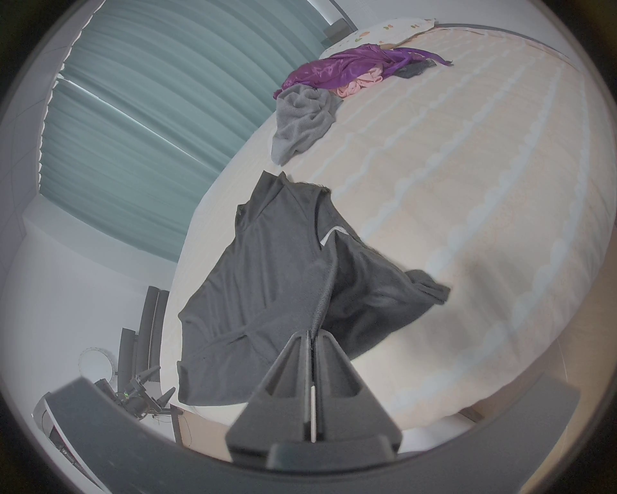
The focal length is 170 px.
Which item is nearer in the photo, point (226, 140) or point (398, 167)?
point (398, 167)

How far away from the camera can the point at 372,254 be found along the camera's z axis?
13.9 cm

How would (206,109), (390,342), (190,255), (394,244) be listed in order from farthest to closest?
(206,109)
(190,255)
(394,244)
(390,342)

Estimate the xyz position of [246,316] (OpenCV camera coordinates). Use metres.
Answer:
(-0.098, 0.110, 0.244)

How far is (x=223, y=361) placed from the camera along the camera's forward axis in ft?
0.761

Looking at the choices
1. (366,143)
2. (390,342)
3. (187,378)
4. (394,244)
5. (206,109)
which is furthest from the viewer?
(206,109)

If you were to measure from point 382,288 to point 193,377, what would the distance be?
451 mm

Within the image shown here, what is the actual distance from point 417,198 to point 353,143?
162 millimetres

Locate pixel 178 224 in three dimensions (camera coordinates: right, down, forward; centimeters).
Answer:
(-163.9, -28.6, 176.5)

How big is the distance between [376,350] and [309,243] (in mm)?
147

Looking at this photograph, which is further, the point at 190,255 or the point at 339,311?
the point at 190,255

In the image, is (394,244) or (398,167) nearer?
(394,244)

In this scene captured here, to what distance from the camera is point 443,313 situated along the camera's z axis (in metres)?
0.100

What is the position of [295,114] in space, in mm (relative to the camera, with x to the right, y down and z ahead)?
(-29, -294, 308)

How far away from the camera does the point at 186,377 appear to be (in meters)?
0.297

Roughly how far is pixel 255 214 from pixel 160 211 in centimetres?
205.6

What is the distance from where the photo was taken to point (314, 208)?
0.228 m

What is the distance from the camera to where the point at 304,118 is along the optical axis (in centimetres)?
29.3

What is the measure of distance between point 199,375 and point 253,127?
5.484 feet

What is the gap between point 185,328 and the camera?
411 millimetres

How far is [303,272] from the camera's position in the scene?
188 mm

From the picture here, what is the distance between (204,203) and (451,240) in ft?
4.245

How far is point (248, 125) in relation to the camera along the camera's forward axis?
1212 millimetres
